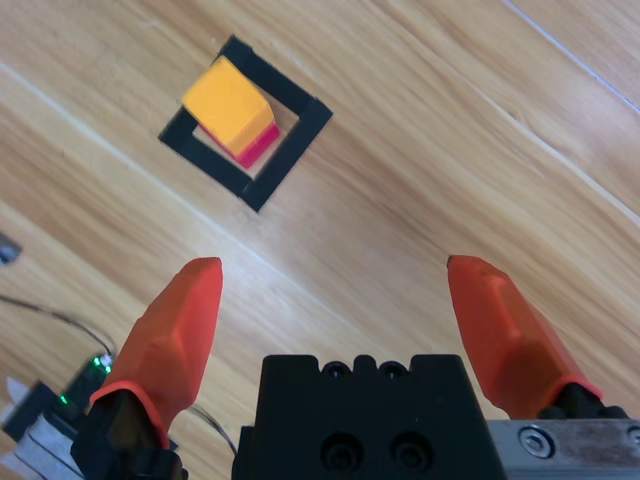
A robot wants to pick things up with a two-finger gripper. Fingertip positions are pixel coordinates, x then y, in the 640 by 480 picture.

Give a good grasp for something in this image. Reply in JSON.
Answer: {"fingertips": [[204, 147], [267, 84]]}

